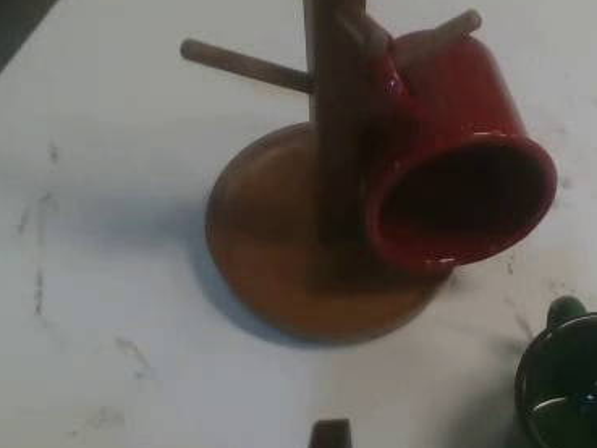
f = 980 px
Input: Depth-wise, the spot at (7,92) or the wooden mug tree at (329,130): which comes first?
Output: The wooden mug tree at (329,130).
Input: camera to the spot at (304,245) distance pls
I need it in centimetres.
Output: About 55.8 centimetres.
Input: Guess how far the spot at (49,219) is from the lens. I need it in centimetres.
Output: About 58.0 centimetres.
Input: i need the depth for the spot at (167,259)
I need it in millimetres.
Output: About 564 millimetres.
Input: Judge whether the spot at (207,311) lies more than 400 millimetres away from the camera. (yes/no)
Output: Yes.
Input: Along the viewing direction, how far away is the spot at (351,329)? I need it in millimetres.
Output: About 529 millimetres.
